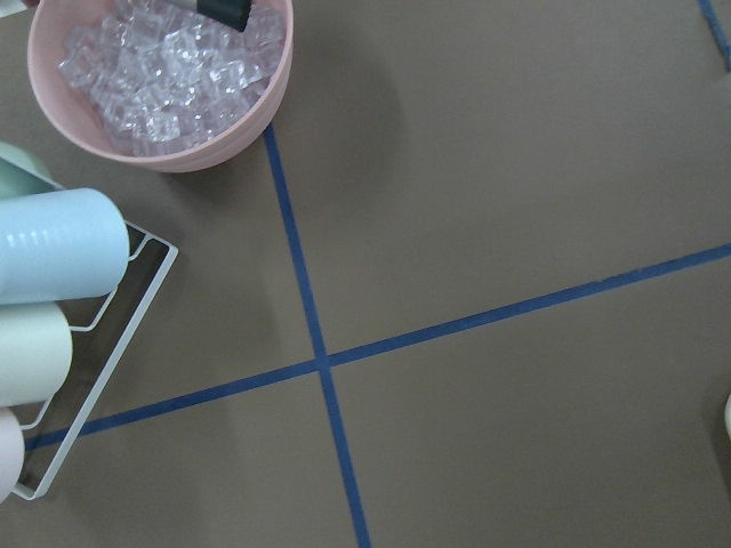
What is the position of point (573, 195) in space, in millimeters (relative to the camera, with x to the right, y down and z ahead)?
(172, -67, 440)

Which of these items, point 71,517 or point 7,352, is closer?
point 7,352

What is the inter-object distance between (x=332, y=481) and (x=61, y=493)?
0.22 m

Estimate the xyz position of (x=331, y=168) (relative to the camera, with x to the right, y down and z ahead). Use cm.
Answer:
(-2.9, -9.3, 45.5)

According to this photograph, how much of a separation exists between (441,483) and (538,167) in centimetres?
26.8

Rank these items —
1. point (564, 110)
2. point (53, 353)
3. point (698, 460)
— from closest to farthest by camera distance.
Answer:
1. point (53, 353)
2. point (698, 460)
3. point (564, 110)

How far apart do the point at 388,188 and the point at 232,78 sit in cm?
15.1

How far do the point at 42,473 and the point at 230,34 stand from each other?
0.38 metres

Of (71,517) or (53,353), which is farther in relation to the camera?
(71,517)

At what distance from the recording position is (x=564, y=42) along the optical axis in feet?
1.52

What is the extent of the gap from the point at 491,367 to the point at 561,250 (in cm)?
11.1

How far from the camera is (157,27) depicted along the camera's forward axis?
0.42m

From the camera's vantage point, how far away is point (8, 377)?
32.0 centimetres

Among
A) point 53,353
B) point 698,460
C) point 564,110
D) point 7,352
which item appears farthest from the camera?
point 564,110

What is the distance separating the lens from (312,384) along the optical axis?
0.42 m

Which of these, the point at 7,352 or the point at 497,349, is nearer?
the point at 7,352

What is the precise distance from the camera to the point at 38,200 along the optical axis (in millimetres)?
323

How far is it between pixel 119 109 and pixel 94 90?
2.5cm

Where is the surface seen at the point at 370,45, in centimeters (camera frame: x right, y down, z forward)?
(0.4, -20.6, 47.2)

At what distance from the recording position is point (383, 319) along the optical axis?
431 millimetres

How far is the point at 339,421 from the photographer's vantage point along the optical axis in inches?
16.48

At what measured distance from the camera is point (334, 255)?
0.44 metres

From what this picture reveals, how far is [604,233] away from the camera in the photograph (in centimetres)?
43.3
